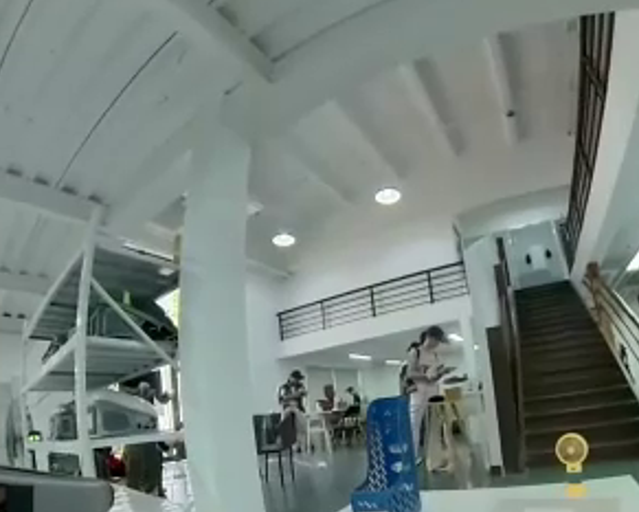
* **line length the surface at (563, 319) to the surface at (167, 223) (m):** 7.9
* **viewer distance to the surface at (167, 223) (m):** 7.6
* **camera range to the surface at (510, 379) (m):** 2.3
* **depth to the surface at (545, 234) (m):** 7.5
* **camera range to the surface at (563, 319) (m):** 4.2
